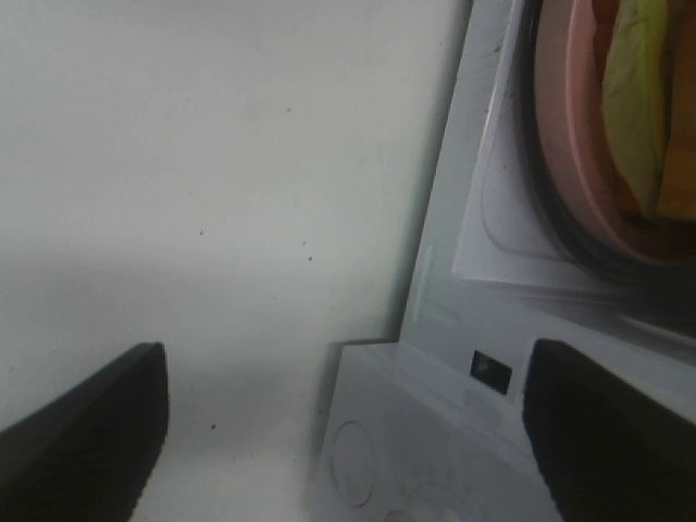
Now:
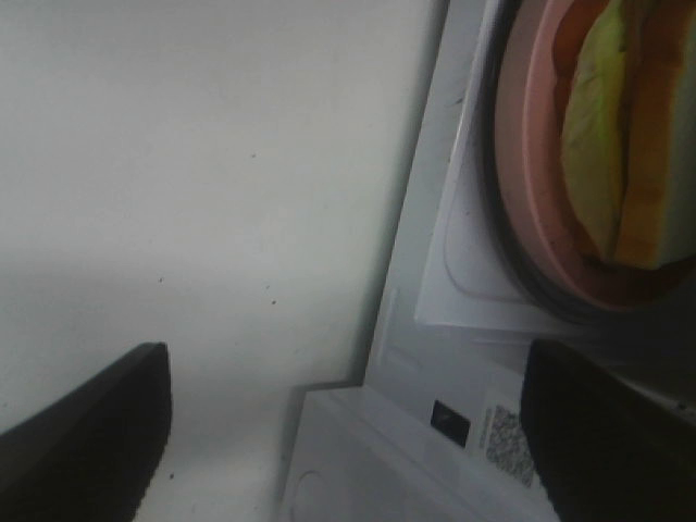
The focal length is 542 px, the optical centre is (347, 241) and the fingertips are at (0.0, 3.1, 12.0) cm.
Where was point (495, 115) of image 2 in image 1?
[534, 63]
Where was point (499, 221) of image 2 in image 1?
[538, 175]
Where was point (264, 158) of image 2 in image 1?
[298, 115]
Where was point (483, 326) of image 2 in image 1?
[521, 283]
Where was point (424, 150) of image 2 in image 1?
[460, 103]
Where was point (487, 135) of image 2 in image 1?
[526, 84]
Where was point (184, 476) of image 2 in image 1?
[224, 428]
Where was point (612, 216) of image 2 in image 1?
[654, 168]
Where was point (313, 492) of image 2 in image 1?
[353, 441]
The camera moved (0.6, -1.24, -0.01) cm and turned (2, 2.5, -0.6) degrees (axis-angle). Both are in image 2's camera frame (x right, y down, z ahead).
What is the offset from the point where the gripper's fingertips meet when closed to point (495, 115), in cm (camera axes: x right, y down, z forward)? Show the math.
Same point in image 1: (534, 63)
Lens distortion: small
Without the rotation = (534, 63) rotated by (-2, -2.5, 0.6) degrees = (508, 88)
Disparity in y = 88 - 115 = -27 px
Pixels from centre = 88 - 241 = -153 px
Depth = (focal length × move down - pixels from centre × move ahead) / disparity = (542 × (-1.24) - (-153) × (-0.01)) / (-27) = (-672.08 - 1.53) / (-27) = -673.61 / (-27) = 24.9 cm
Right of the camera ≈ 6.7 cm
Down from the camera ≈ -5.7 cm
From the fingertips = (right, down, depth) - fingertips = (6.7, -5.7, 24.9) - (0.0, 3.1, 12.0) = (6.7, -8.8, 12.9) cm
Is that point where the fingertips would close? no
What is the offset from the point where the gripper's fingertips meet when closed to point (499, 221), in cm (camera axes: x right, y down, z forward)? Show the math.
Same point in image 1: (538, 175)
Lens distortion: small
Without the rotation = (538, 175) rotated by (-2, -2.5, 0.6) degrees = (512, 197)
Disparity in y = 197 - 221 = -24 px
Pixels from centre = 197 - 241 = -44 px
Depth = (focal length × move down - pixels from centre × move ahead) / disparity = (542 × (-1.24) - (-44) × (-0.01)) / (-24) = (-672.08 - 0.44) / (-24) = -672.52 / (-24) = 28.0 cm
Right of the camera = (x - centre x) × depth / focal length = (499 - 347) × 28.0 / 542 = 7.9 cm
Down from the camera = (y - centre y) × depth / focal length = (221 - 241) × 28.0 / 542 = -1.0 cm
From the fingertips = (right, down, depth) - fingertips = (7.9, -1.0, 28.0) - (0.0, 3.1, 12.0) = (7.9, -4.1, 16.0) cm
Is that point where the fingertips would close? no
